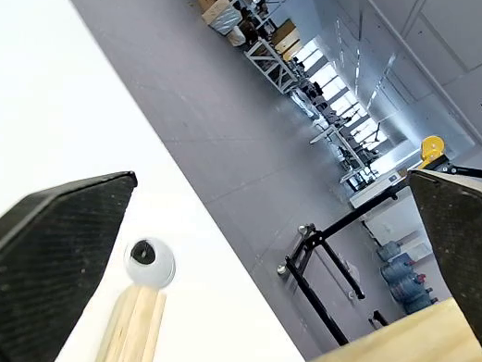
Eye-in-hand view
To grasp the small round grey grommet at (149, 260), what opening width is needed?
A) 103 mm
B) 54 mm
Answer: B
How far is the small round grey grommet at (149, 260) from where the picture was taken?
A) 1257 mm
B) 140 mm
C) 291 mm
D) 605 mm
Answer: C
